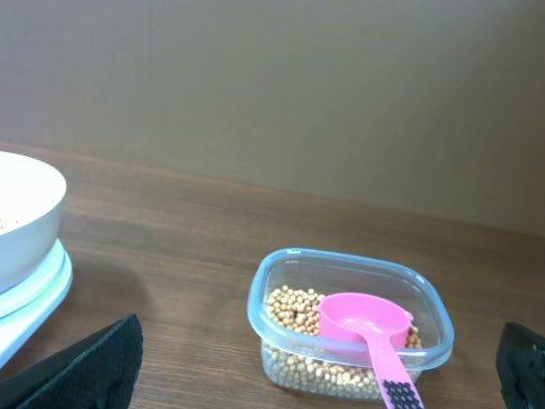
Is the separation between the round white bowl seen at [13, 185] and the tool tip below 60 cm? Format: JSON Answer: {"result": true}
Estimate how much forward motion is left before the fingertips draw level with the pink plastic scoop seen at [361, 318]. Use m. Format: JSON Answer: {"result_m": 0.181}
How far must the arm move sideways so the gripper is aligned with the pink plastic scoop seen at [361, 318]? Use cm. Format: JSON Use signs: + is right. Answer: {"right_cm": 3.4}
